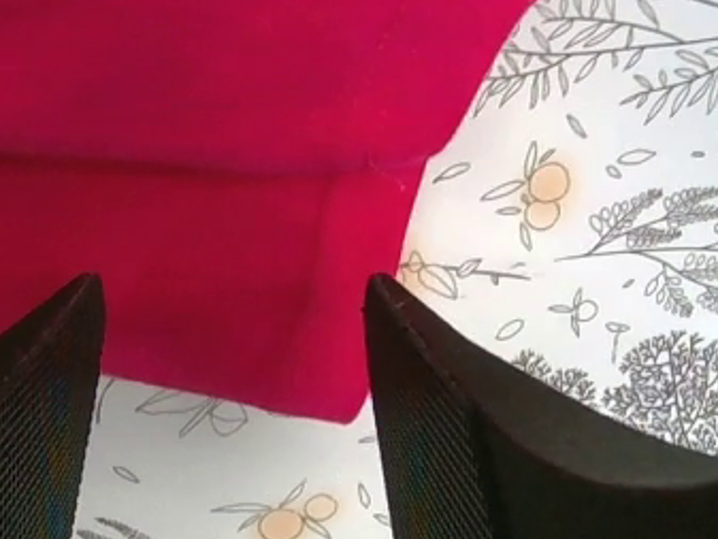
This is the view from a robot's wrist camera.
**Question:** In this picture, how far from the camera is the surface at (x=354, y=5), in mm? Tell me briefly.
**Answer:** Maybe 132 mm.

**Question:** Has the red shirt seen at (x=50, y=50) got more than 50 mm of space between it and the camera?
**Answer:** Yes.

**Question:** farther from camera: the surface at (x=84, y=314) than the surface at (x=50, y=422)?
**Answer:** Yes.

